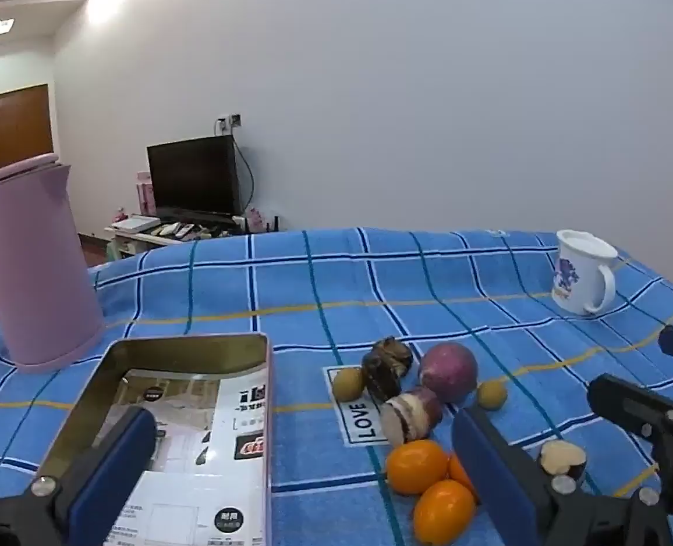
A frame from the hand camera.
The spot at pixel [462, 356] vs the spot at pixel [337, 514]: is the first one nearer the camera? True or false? false
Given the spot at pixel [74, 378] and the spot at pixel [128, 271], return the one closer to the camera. spot at pixel [74, 378]
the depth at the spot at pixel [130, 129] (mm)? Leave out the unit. 2252
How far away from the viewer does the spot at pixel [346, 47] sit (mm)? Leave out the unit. 1360
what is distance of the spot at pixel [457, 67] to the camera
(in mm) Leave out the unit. 1182
